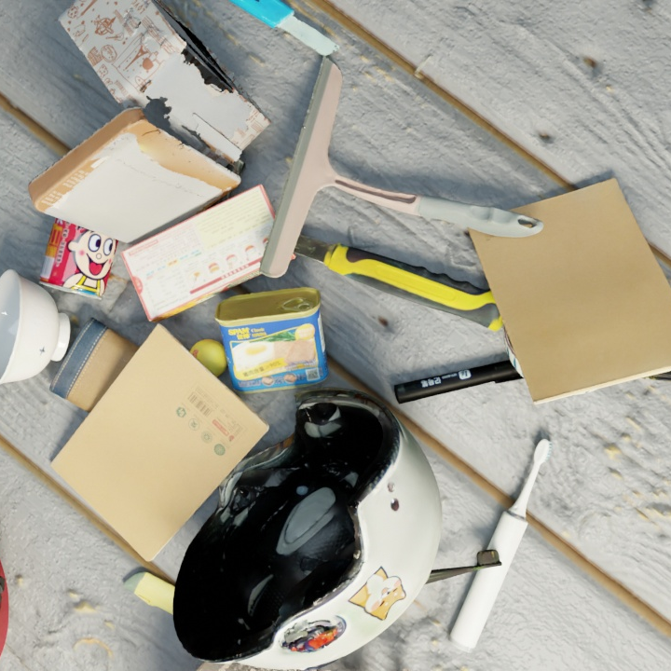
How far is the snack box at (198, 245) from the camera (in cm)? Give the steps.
Edge pixels: (134, 288), (274, 219)
True size: about 15.3 cm
Size in the image = sqrt((274 - 134)^2 + (288 - 219)^2) = 156 px
Focal length: about 860 px
Distance from the camera = focal length * true size / size in the image = 860 * 15.3 / 156 = 84.3 cm
